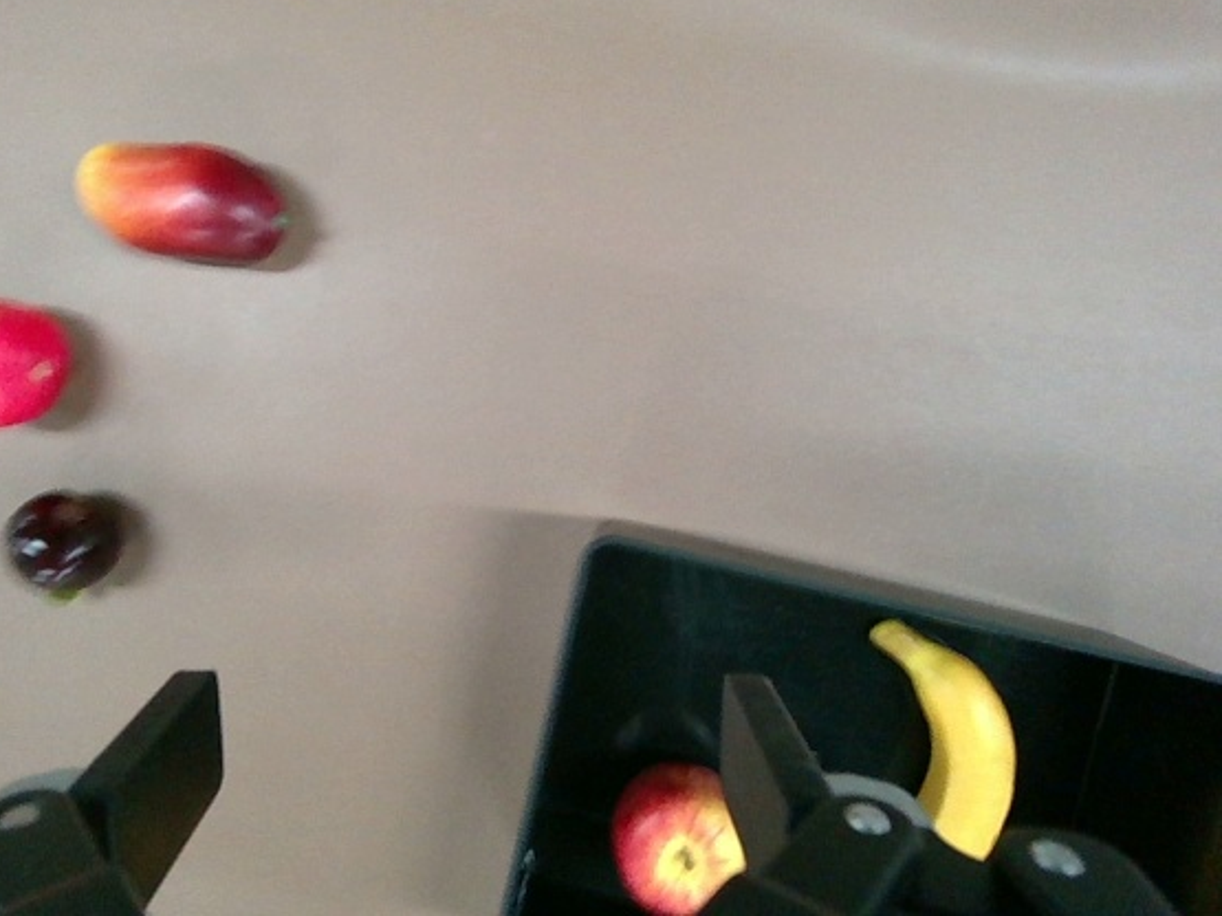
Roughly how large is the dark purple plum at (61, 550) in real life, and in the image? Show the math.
Real span ≈ 5.9 cm
Opposite edges: (57, 597), (68, 494)
Span in the image = √((68 - 57)² + (597 - 494)²) = 104 px
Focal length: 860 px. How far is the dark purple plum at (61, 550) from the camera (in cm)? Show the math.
Distance from the camera = focal length · real span / span in the image = 860 · 5.9 / 104 = 48.8 cm
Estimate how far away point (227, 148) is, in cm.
51.1
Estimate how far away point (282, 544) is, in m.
0.519
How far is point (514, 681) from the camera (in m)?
0.510
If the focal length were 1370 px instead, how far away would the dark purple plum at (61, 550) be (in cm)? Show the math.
Distance from the camera = focal length · real span / span in the image = 1370 · 5.9 / 104 = 77.7 cm
